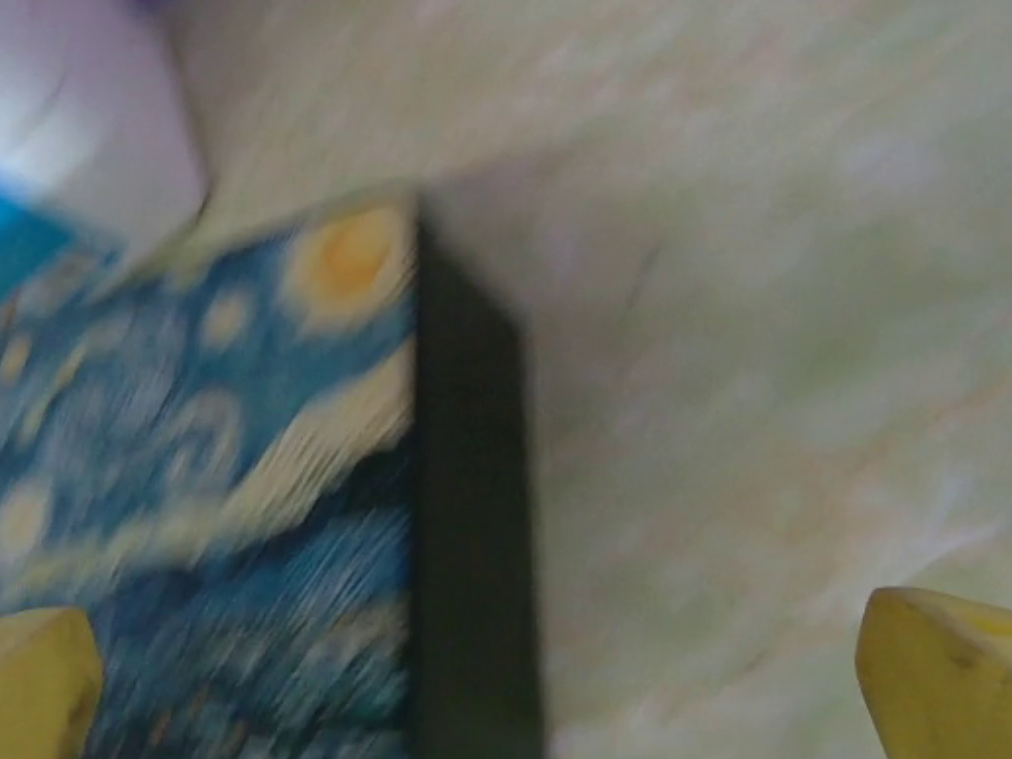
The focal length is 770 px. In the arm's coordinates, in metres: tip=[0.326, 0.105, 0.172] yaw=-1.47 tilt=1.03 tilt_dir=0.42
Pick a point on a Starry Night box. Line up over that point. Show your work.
Starry Night box: at (252, 457)
Going straight down, the gripper lands at: (738, 702)
Gap right in the picture ≈ -0.106 m
Gap up in the picture ≈ 0.066 m
Picture right, in the arm's axes = (cos(yaw), sin(yaw)) = (cos(-1.47), sin(-1.47)) = (0.101, -0.995)
Picture up, in the arm's axes = (-sin(yaw), cos(yaw)) = (0.995, 0.101)
Move = gap right * picture right + gap up * picture up = -0.106 * (0.101, -0.995) + 0.066 * (0.995, 0.101) = (0.055, 0.112) m
Goal = tip + move = (0.326, 0.105) + (0.055, 0.112) = (0.381, 0.217) m
Length of the move = sqrt(0.055^2 + 0.112^2) = 0.125 m
Lined up before the move (within 0.02 m)? 0.125 >= 0.02, so no
